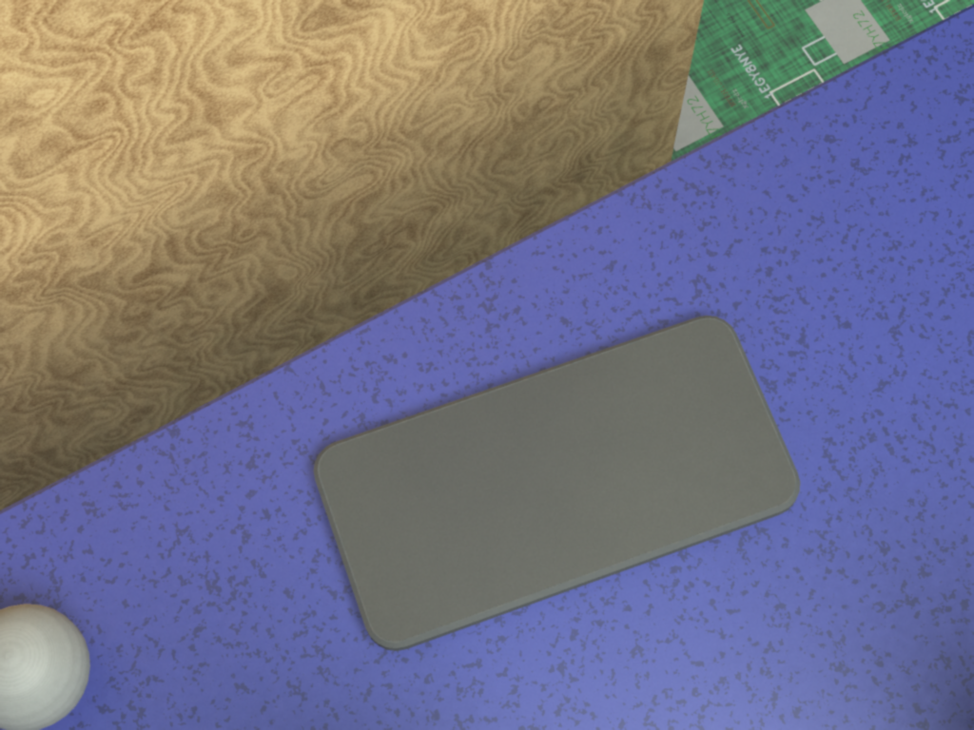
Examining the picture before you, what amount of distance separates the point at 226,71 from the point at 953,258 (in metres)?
0.341

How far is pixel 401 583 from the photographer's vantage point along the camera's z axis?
56.9cm

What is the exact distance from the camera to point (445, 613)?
1.856 feet

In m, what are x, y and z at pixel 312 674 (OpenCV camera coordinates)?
(-0.057, 0.101, 0.568)

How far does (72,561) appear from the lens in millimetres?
581

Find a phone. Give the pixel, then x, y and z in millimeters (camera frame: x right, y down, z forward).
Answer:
(554, 481), at (22, 39, 581)

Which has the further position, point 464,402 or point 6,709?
point 464,402

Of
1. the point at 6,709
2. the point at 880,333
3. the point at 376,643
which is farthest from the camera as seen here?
the point at 880,333

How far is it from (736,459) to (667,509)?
30 mm

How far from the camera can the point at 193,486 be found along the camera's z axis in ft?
1.934

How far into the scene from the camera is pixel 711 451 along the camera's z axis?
22.98 inches

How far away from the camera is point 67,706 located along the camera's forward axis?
54.2 centimetres

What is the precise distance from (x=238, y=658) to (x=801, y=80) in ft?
3.759

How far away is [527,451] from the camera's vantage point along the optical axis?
0.584 meters

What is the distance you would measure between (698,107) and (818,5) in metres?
0.158

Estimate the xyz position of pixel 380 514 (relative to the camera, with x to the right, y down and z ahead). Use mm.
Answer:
(-35, 50, 577)

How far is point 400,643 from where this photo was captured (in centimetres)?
56.3
